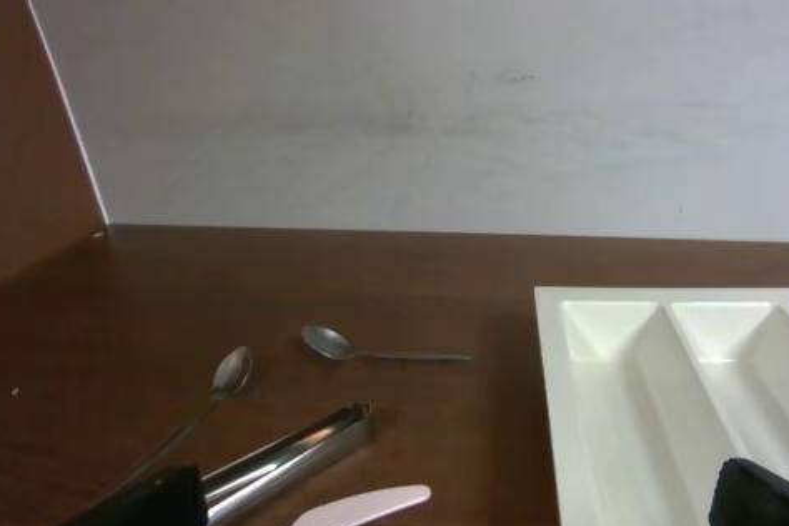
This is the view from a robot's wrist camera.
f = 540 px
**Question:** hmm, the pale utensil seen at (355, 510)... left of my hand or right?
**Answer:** Left.

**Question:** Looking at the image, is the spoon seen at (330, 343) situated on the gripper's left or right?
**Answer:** Left.

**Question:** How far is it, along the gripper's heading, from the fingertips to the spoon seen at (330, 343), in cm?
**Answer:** ~29.3 cm.

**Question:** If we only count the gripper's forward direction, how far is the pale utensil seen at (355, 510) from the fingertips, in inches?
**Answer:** ~5.7 in.

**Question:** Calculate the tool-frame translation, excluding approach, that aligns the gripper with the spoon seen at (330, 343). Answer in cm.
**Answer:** Left by 10.3 cm / down by 14.3 cm.

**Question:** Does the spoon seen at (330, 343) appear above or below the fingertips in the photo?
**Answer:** Above.

